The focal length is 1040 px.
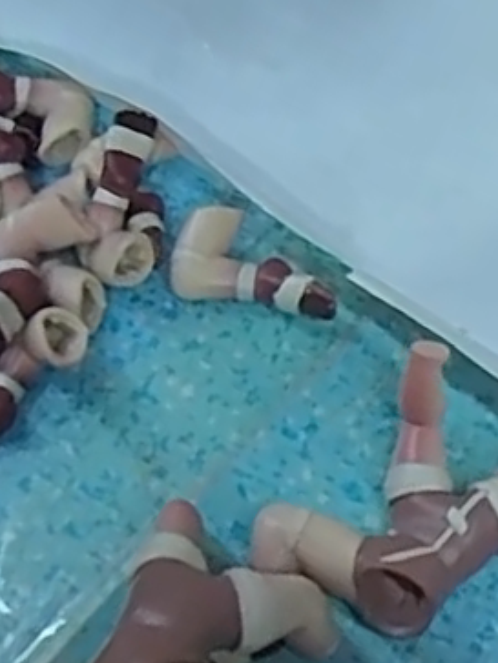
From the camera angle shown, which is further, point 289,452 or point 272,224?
point 272,224

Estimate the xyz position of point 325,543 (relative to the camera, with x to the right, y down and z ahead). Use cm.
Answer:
(1.0, 2.8, 13.8)

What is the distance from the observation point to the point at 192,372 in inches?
6.41

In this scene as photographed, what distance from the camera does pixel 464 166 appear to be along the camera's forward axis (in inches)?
6.85

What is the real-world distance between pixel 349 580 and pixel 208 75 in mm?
100

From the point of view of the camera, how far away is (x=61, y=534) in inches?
5.94

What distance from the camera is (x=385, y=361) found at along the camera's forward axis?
0.524 feet

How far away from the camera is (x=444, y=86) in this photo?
18.5 centimetres

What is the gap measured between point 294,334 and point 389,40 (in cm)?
6.5

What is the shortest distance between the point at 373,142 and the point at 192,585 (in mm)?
88

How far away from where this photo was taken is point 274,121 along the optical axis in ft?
0.609

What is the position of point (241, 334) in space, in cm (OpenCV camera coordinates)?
(-0.1, 0.0, 16.5)

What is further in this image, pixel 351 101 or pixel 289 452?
pixel 351 101

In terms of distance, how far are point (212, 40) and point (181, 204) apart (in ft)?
0.126

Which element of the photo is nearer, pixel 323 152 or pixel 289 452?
pixel 289 452

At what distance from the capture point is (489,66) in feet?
0.614

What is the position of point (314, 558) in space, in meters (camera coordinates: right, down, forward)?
(0.009, 0.030, 0.138)

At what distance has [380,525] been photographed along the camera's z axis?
0.149 metres

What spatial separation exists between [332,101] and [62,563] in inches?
3.64

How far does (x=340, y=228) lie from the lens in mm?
171

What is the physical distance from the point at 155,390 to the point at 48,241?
0.029m
